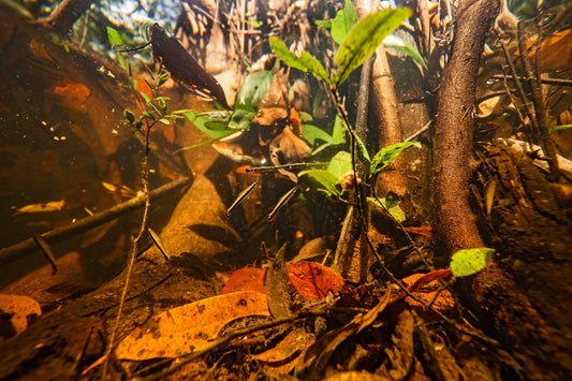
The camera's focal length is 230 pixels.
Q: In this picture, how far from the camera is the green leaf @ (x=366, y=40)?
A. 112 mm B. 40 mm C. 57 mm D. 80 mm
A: A
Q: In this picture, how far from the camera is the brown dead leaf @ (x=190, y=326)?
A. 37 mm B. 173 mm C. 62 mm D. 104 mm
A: B
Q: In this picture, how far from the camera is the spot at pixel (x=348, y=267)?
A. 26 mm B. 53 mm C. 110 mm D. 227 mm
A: D
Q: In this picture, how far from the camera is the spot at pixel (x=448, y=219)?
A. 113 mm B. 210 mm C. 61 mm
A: B
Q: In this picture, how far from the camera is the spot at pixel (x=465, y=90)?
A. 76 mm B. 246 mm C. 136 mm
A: B
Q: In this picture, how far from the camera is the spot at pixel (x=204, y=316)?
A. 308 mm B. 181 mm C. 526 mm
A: B
